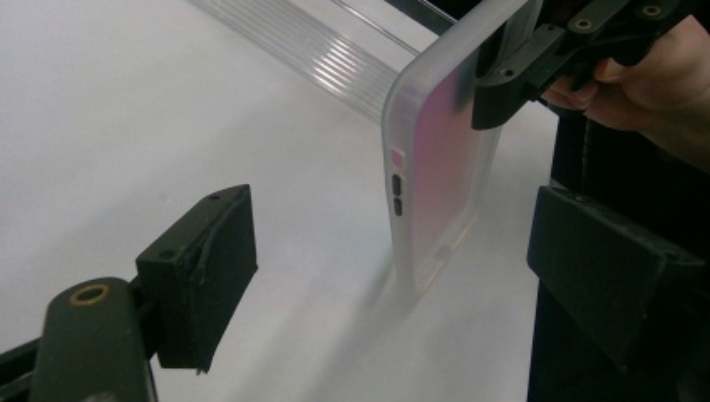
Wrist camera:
Prompt: Now determine: the spot at (x=315, y=113) or the spot at (x=66, y=178), which is farther from the camera? Reply in plain English.
Response: The farther one is the spot at (x=315, y=113).

Prompt: What's the depth of the spot at (x=506, y=91) in this frame? Reply in plain English.
Response: 12.5 cm or so.

Prompt: Work out how far the spot at (x=27, y=166) is from the camera's viewpoint. Reply in plain English.
Response: Roughly 18.9 cm from the viewpoint.

Prompt: quick q: the spot at (x=61, y=273) under 13 cm from the cam? Reply YES or NO.
Response: NO

Prompt: Estimate how far the spot at (x=27, y=166) lies from the spot at (x=61, y=273) in the physical scene. Reply in plain English.
Response: About 6.6 cm apart.

Prompt: In this picture, how far from the camera is the spot at (x=300, y=307)? Reply in plain English.
Response: It's about 20.3 cm away.

